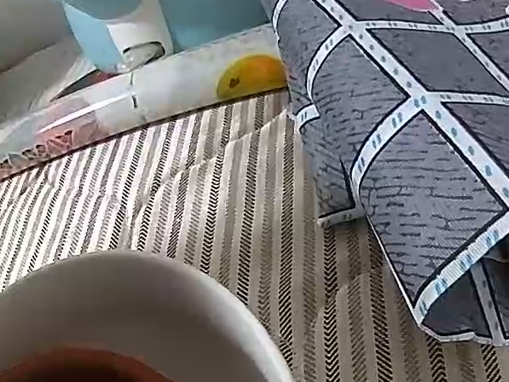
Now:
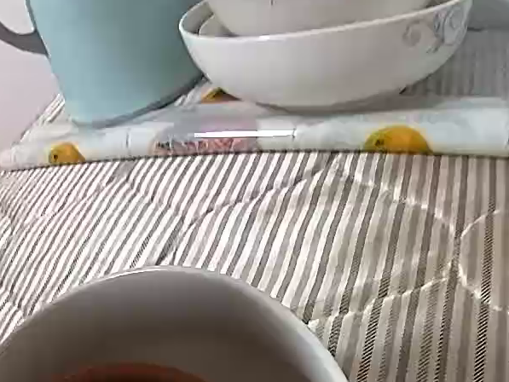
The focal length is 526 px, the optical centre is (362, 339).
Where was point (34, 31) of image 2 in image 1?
out of view
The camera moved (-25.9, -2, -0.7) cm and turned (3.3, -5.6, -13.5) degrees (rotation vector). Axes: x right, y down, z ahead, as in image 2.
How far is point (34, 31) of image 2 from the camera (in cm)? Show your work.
Match in image 1: out of view, so can't triangulate
Depth by eye ≈ 29.5 cm
